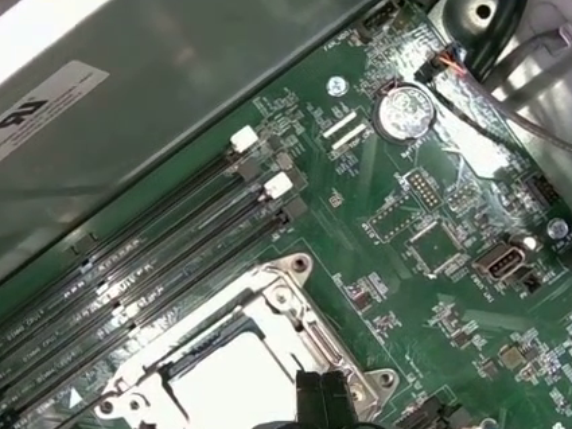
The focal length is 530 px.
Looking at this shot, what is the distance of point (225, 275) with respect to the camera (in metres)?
0.21

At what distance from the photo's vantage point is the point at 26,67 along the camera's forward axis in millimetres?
58

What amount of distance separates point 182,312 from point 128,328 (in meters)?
0.02

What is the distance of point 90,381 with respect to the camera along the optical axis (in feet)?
0.69

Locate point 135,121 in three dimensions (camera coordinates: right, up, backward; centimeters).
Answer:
(-4.1, 2.6, -14.5)

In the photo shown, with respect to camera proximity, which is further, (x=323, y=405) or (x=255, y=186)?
(x=255, y=186)

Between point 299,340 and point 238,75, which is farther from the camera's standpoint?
point 299,340

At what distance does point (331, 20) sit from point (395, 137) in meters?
0.05

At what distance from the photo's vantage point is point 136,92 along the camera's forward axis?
0.12 m

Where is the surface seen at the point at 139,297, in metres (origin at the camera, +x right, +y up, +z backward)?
(-0.056, -0.032, -0.208)

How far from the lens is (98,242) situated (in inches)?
8.15

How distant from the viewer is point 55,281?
0.21 meters

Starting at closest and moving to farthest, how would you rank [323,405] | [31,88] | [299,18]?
1. [31,88]
2. [323,405]
3. [299,18]

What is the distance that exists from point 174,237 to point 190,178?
0.078 ft

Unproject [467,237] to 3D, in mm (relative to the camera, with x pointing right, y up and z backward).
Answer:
(70, -9, -205)

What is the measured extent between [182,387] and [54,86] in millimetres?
140

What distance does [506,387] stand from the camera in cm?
20.8

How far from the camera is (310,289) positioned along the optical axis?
20.8cm

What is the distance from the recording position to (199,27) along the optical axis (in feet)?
0.37

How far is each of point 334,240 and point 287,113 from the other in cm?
5.2

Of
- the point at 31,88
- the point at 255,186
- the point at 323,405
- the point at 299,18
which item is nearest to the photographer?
the point at 31,88

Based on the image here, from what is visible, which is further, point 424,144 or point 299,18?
point 424,144

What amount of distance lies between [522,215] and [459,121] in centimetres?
4.4
